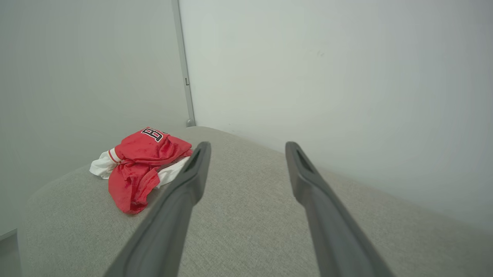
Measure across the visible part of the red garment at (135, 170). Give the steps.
Real span ~ 17.1 cm
Edges: (112, 197), (167, 133)
Apparent span = sqrt((167 - 112)**2 + (197 - 133)**2) = 84 px
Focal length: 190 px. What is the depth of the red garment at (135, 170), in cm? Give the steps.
Distance = focal length * real span / apparent span = 190 * 17.1 / 84 = 38.7 cm
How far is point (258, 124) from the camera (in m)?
0.76
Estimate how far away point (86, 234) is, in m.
0.29
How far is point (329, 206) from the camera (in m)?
0.07
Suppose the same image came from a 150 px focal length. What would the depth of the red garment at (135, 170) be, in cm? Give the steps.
Distance = focal length * real span / apparent span = 150 * 17.1 / 84 = 30.5 cm
